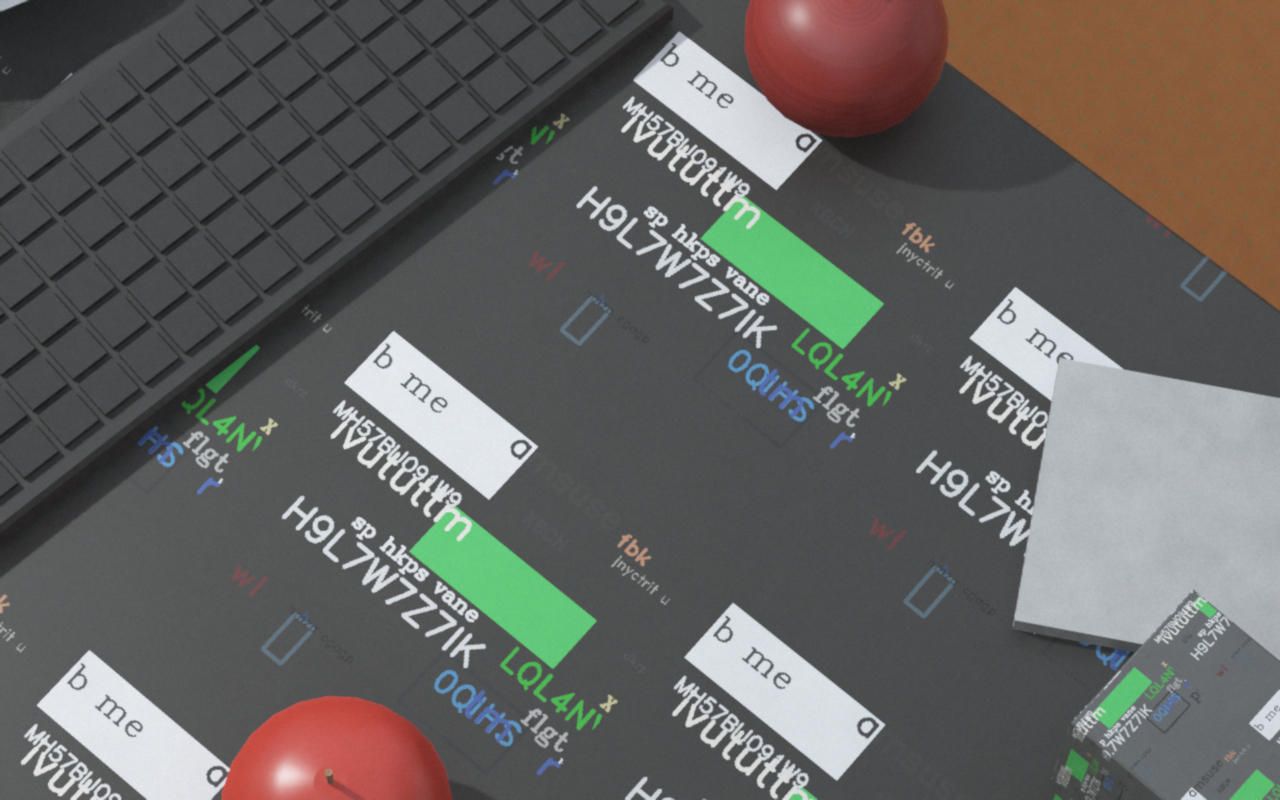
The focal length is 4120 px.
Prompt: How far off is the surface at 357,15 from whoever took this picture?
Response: Approximately 159 cm.

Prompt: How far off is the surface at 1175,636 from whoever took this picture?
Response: Approximately 138 cm.

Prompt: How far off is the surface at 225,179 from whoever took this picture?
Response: Approximately 156 cm.

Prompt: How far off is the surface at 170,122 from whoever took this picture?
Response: Approximately 157 cm.

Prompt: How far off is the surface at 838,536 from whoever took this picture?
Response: Approximately 152 cm.

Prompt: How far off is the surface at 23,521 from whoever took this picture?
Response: Approximately 152 cm.

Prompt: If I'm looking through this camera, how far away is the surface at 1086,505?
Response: Approximately 152 cm.

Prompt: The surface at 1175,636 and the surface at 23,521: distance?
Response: Approximately 43 cm.

